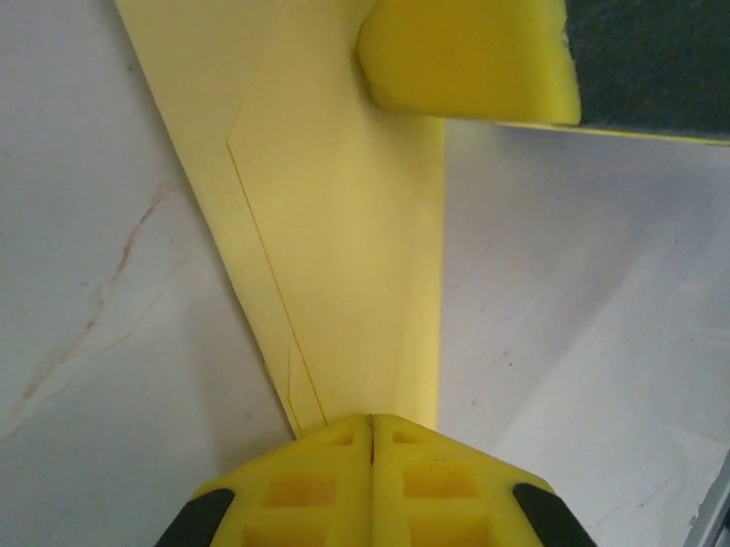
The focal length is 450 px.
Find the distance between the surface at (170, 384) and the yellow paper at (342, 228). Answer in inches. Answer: About 1.6 inches, straight-line.
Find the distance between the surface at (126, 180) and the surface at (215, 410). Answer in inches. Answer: About 1.6 inches, straight-line.
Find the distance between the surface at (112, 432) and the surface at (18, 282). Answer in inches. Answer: About 1.0 inches, straight-line.
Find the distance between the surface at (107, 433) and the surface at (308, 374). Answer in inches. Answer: About 1.3 inches, straight-line.
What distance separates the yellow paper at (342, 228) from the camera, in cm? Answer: It's roughly 8.6 centimetres from the lens.
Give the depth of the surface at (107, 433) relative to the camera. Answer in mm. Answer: 68 millimetres.
